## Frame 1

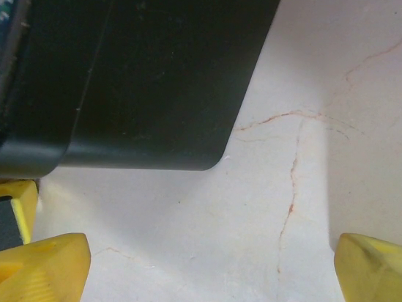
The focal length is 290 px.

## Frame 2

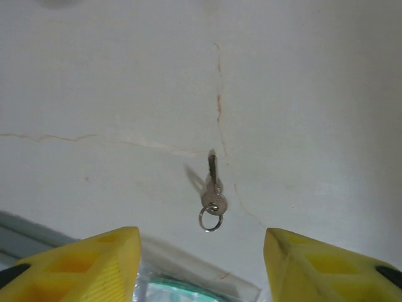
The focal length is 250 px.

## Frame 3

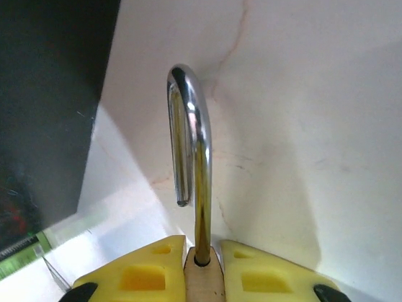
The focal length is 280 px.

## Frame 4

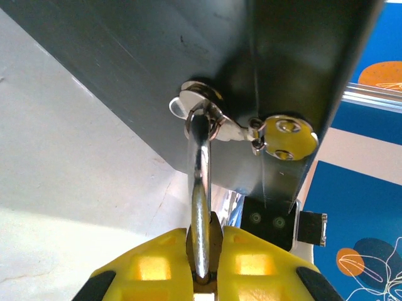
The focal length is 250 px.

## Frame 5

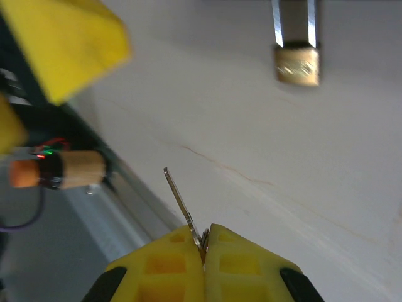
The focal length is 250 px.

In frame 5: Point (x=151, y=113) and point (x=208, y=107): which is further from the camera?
point (x=151, y=113)

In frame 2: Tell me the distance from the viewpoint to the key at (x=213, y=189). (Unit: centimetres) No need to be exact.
14

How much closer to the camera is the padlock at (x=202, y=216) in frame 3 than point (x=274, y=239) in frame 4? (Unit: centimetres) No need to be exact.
12

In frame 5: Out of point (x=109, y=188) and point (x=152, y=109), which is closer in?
point (x=152, y=109)

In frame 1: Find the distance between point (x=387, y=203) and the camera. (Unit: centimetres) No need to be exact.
9

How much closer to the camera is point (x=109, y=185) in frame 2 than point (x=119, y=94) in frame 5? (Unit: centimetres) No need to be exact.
15

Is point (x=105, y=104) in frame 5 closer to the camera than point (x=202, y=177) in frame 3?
No.

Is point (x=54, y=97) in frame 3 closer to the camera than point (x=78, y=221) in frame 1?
Yes.

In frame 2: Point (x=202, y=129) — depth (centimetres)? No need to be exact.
13

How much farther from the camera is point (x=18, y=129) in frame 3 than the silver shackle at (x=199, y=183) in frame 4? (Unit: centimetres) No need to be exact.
4

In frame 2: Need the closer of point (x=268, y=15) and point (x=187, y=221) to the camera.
point (x=268, y=15)

